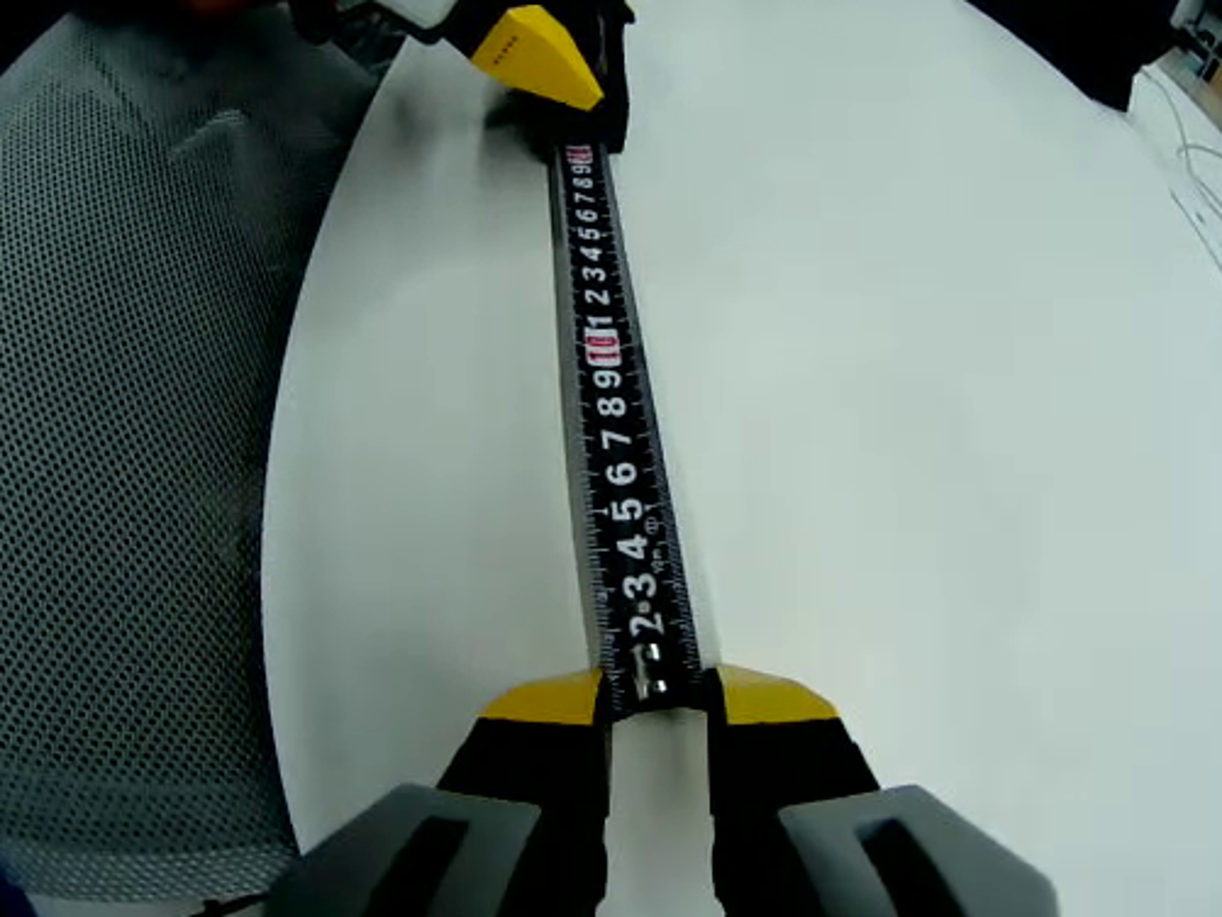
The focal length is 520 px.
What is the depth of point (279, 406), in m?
0.163
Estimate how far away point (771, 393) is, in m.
0.156
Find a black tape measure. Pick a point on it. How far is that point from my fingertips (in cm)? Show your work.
Where the fingertips would meet: pixel (657, 666), depth ≈ 12.5 cm
Black tape measure: pixel (650, 652), depth ≈ 11.4 cm
Ahead = object depth - fingertip depth = 11.4 - 12.5 = -1.1 cm
Right of the fingertips ≈ -0.2 cm
Down from the fingertips ≈ -1.0 cm
Distance = sqrt(ahead^2 + right^2 + down^2) = sqrt((-1.1)^2 + (-0.2)^2 + (-1.0)^2) = 1.5 cm
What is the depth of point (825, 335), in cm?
16.3
